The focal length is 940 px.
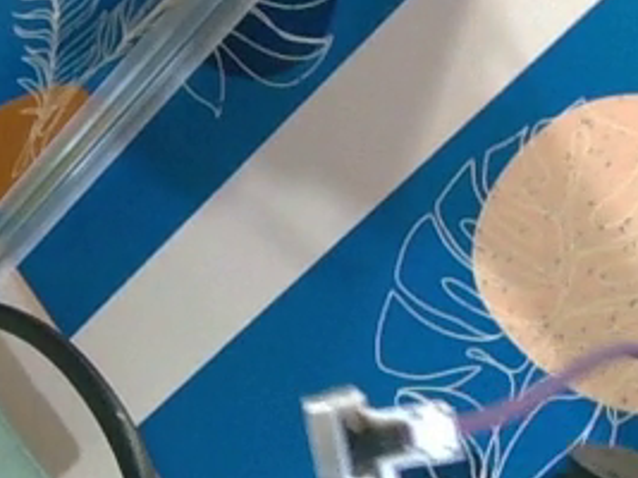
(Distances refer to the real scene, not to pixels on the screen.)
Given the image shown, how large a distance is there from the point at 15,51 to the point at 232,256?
0.26 meters

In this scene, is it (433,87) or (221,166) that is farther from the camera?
(221,166)

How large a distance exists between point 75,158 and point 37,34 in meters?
0.16

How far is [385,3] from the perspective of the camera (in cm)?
80.3

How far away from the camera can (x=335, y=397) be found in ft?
1.21

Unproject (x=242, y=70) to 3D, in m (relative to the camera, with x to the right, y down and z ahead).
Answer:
(-0.069, -0.149, 0.842)

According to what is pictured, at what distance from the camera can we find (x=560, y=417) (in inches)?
28.72

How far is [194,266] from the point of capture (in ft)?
2.77

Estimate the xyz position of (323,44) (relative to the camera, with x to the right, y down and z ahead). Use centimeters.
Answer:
(0.1, -16.5, 81.9)

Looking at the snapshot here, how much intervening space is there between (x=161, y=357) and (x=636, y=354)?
39.0cm

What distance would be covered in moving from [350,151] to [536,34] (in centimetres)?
16.6

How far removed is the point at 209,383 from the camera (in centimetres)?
82.9

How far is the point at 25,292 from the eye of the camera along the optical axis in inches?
35.62

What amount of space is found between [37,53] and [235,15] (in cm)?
18.5

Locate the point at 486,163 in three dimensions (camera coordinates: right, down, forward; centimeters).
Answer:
(12.6, -5.8, 76.6)

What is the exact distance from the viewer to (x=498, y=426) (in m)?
0.74

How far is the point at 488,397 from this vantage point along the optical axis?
0.75 meters

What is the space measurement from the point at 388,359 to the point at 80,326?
0.30 metres

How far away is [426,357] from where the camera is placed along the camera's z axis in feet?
2.52

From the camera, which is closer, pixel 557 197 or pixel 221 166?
pixel 557 197
